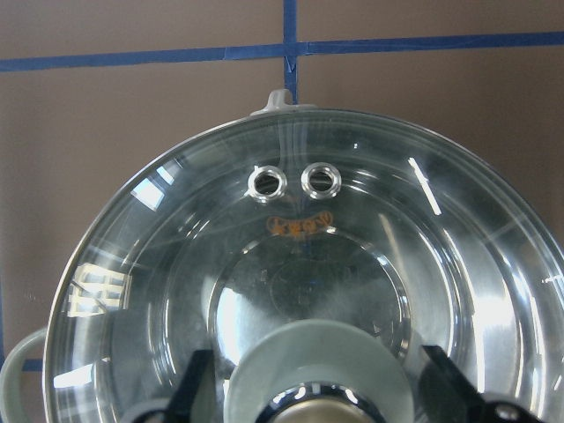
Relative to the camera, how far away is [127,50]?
31.4 cm

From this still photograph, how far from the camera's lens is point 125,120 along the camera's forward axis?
0.315 m

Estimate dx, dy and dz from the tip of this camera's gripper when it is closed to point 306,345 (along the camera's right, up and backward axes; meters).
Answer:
(-0.004, 0.012, 0.017)

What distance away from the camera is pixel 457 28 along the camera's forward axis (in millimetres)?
305

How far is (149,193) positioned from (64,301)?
60 millimetres

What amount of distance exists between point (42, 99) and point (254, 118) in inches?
8.95

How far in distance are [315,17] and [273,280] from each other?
19.9 centimetres

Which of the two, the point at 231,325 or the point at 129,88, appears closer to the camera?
the point at 231,325

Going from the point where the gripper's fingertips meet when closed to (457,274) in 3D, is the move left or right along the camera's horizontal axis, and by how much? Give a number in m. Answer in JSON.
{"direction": "right", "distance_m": 0.081}

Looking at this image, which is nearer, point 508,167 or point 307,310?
point 307,310

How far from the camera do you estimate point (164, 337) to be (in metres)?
0.235

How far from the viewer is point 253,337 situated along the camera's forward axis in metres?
0.268

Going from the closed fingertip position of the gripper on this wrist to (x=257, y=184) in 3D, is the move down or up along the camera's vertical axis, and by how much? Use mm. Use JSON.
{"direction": "up", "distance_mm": 73}

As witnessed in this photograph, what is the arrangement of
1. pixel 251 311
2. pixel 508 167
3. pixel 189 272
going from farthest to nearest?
pixel 508 167, pixel 251 311, pixel 189 272

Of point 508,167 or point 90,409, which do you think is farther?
point 508,167

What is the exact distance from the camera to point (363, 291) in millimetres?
268

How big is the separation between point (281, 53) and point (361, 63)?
0.201ft

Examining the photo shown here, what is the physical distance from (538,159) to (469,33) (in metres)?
0.109

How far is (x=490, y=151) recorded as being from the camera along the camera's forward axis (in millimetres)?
306

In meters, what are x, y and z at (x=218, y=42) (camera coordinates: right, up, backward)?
(-0.052, 0.127, -0.311)

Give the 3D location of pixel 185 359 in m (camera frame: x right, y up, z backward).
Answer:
(-0.061, -0.091, -0.244)

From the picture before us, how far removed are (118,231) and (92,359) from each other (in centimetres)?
6.0

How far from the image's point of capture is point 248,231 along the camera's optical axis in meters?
0.251

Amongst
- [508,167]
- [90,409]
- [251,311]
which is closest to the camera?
[90,409]

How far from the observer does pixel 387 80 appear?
0.308 metres

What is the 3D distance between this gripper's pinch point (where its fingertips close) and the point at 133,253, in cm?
9.8

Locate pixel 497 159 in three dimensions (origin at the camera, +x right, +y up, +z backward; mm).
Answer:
(158, 37, -306)
